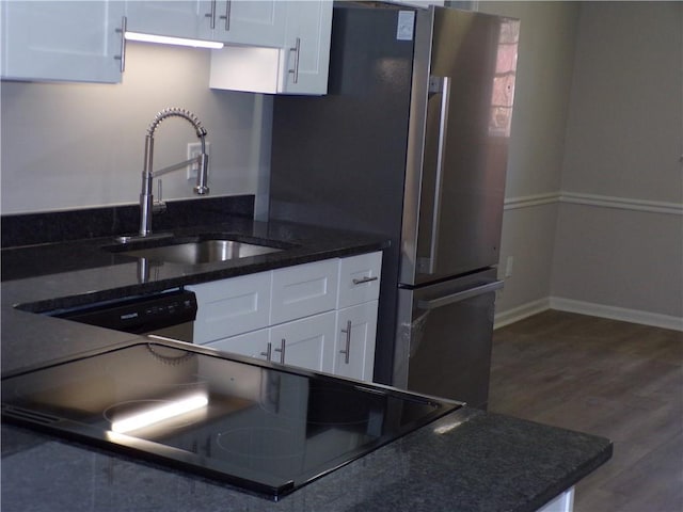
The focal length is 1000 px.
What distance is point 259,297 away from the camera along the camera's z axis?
3113 mm

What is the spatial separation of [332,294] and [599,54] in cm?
359

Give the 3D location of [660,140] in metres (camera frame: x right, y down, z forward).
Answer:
(1.94, -0.71, 6.13)

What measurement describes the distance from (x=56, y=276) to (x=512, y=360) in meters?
3.22

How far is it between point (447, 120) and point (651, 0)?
303 cm

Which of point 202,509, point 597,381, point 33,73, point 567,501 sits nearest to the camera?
point 202,509

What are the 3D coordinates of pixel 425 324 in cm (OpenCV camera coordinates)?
(31, 26, 376)

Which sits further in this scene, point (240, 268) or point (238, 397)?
point (240, 268)

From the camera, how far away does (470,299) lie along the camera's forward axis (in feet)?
13.2

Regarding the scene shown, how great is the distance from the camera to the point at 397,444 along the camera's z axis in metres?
1.46

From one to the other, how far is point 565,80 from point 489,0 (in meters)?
1.22

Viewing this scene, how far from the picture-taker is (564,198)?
21.4 feet

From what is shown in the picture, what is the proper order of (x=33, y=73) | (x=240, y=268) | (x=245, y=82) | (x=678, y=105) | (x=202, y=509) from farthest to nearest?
(x=678, y=105)
(x=245, y=82)
(x=240, y=268)
(x=33, y=73)
(x=202, y=509)

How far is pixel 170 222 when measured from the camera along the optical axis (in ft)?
11.8

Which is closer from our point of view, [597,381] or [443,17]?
[443,17]

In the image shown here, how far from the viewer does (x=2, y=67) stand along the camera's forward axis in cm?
244

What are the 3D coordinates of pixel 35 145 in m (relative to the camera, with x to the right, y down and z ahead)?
(-0.93, -0.34, 3.05)

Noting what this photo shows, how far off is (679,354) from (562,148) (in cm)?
155

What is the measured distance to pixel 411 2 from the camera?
388cm

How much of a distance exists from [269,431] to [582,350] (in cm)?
441

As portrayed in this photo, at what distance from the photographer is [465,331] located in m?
4.02

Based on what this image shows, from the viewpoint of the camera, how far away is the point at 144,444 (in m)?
1.37

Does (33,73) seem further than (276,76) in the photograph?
No
